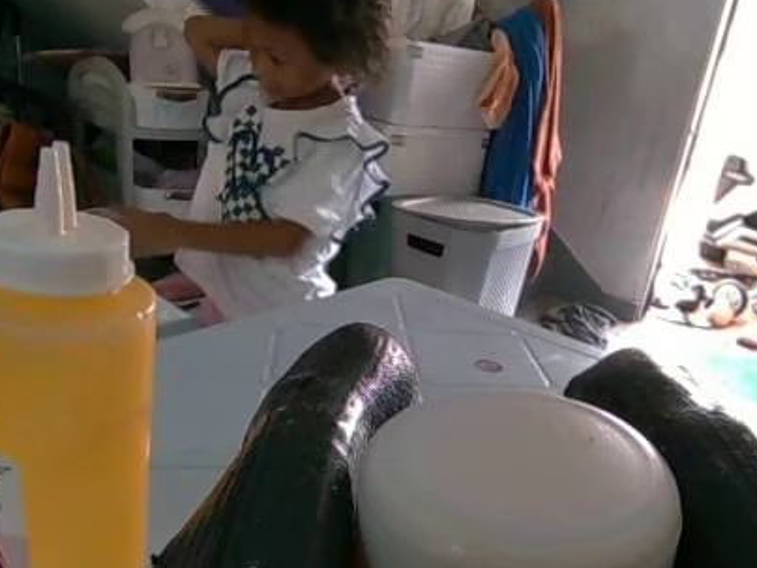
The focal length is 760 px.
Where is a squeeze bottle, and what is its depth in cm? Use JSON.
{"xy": [49, 321], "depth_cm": 18.4}
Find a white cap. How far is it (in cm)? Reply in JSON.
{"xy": [519, 514], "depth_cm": 6.2}
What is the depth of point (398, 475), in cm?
6.6
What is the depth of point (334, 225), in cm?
109.4
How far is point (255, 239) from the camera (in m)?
1.070
